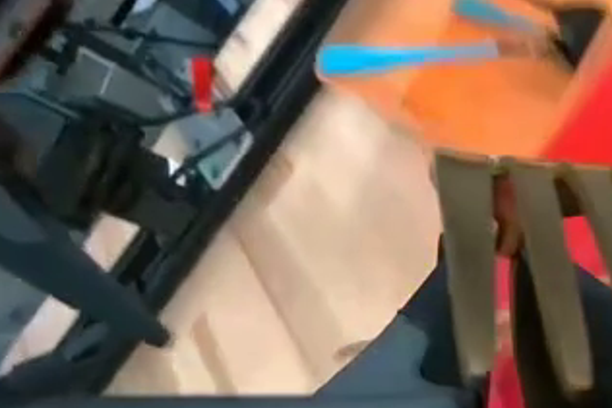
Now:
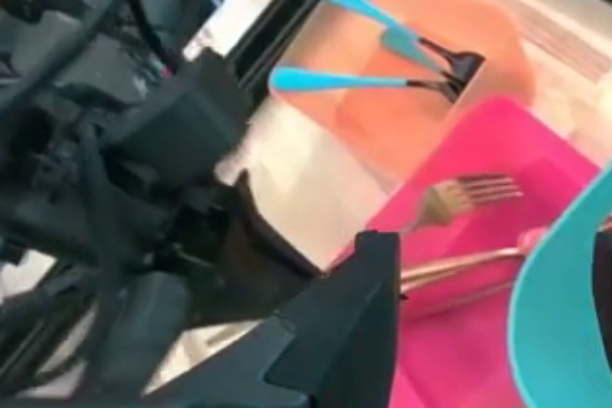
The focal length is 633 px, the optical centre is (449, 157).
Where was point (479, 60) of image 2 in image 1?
[596, 6]
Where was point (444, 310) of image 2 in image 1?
hidden
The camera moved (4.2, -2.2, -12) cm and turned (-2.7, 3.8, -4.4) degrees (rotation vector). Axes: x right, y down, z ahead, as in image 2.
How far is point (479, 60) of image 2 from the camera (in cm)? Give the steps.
Same point in image 1: (596, 6)
Lens distortion: small
Without the rotation = (596, 6) rotated by (2.7, -3.8, 4.4) degrees = (566, -13)
Parallax in x = 566 - 479 = 87 px
Pixels from centre = 566 - 449 = 117 px
Depth = (focal length · move right - pixels from centre · move ahead) / parallax = (633 · 4.2 - 117 · (-12)) / 87 = (2658.6 - (-1404)) / 87 = 4062.6 / 87 = 46.7 cm
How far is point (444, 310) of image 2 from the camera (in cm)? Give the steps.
Same point in image 1: hidden, so can't triangulate
Estimated depth ≈ 40.8 cm
